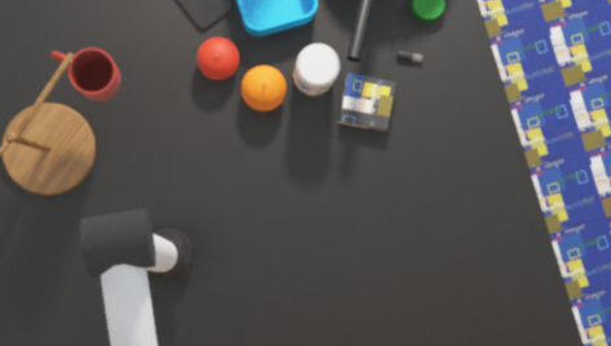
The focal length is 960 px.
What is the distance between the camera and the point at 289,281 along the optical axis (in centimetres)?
157.0

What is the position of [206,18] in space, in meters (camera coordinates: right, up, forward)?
(-0.163, 0.254, 1.572)

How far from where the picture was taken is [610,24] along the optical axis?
8.011 ft

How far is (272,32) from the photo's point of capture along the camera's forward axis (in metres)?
1.582

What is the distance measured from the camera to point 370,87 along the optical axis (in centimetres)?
156.3

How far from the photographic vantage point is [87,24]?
5.148ft

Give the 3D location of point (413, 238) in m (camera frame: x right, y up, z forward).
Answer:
(0.178, -0.109, 1.584)

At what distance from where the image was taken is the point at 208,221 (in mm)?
1567

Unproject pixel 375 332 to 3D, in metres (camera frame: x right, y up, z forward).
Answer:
(0.114, -0.260, 1.574)

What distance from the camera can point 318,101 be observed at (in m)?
1.585

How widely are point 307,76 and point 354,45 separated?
0.086m

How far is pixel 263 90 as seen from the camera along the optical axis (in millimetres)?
1514

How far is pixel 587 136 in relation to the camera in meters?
2.426
